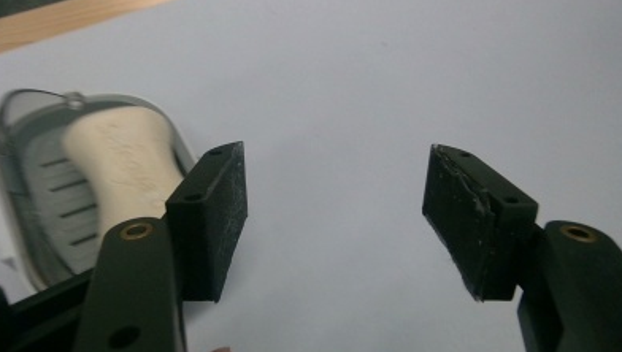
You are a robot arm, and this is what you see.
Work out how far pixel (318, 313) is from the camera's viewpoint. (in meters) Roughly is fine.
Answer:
0.20 m
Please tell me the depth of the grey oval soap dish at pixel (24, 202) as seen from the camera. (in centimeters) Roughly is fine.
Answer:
18 cm
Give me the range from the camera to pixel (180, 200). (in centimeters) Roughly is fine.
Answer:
8 cm
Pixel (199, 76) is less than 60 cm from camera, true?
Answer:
Yes
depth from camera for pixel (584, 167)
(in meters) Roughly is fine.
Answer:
0.26 m
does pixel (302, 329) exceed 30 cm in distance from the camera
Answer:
No
